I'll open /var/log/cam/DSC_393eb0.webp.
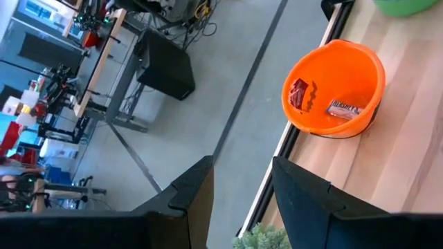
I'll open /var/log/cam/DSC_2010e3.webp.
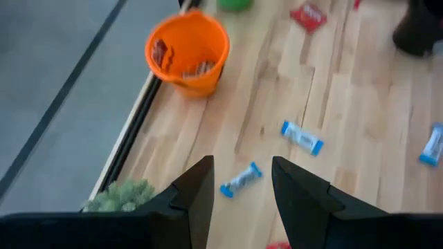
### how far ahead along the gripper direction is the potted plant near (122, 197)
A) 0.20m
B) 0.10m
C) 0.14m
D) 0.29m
A) 0.20m

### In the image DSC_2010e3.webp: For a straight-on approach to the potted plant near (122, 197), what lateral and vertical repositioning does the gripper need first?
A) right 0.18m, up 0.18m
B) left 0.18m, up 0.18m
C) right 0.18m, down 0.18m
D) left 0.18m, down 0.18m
D) left 0.18m, down 0.18m

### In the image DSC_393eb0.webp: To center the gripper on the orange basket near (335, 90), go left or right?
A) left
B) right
B) right

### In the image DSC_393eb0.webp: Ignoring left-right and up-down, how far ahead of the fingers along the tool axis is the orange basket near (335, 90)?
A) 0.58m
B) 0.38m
B) 0.38m

